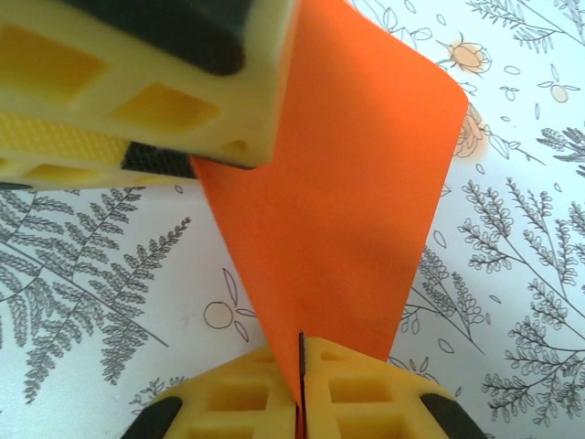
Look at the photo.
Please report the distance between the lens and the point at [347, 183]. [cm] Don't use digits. Twelve centimetres.
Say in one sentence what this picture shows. A yellow and black gripper is holding a piece of orange paper above a white surface printed with plants, with another yellow and black gripper part at the upper left.
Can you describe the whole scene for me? A bright orange sheet stands out in the middle of the view, pinched at the bottom between two yellow gripper fingers. Another yellow and black tool reaches in from the upper left and overlaps the sheet's edge. Behind them is a white surface decorated with dark line drawings of ferns, leafy sprigs and a few pale orange flowers.
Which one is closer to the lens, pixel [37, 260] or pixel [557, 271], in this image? Pixel [37, 260].
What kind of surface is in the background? It is a white surface printed with line drawings of ferns, leaves and flowers.
